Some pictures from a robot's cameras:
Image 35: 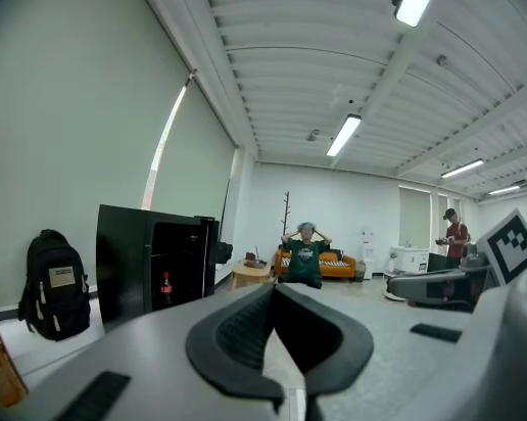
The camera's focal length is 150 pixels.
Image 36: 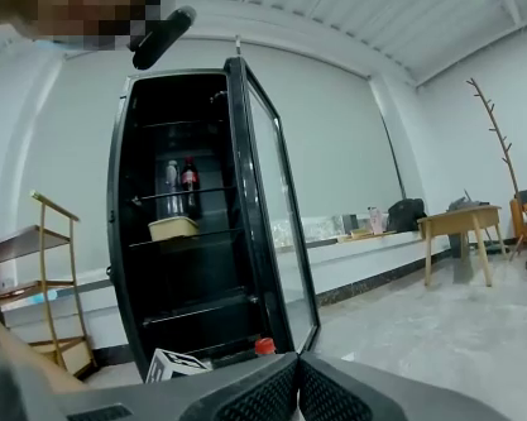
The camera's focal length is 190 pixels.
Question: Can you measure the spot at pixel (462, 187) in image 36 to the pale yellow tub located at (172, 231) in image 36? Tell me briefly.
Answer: ~10.9 feet

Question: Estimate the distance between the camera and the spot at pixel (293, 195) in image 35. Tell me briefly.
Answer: Depth: 12.7 feet.

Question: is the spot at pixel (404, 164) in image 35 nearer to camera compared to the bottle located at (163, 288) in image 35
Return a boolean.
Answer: False

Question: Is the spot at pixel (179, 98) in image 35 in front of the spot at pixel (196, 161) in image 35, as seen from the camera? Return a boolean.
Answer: True

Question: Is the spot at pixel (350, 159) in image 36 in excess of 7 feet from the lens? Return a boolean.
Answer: False

